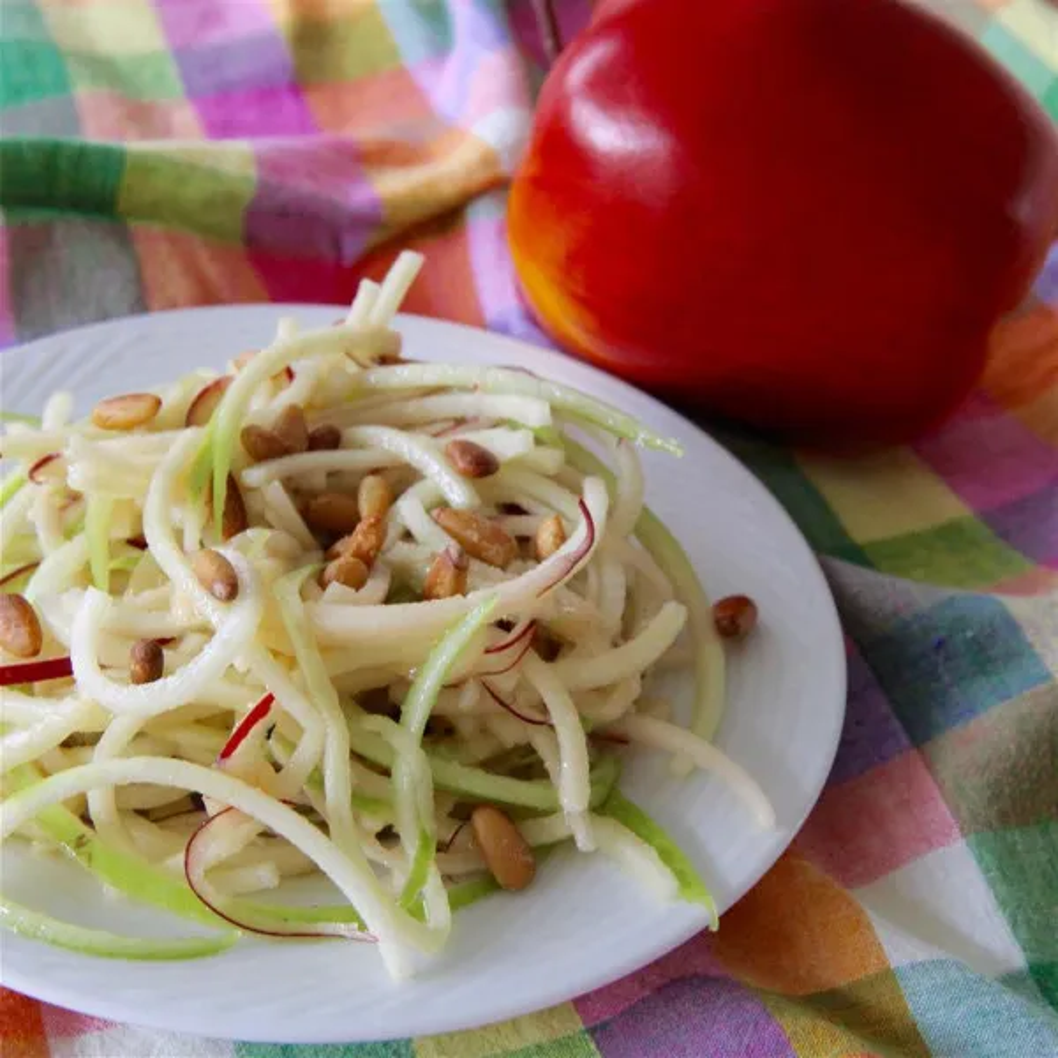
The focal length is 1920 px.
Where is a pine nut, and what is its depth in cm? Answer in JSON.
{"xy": [478, 536], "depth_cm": 25.3}
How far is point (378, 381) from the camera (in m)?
0.28
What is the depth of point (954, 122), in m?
0.31
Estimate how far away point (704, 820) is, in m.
0.24
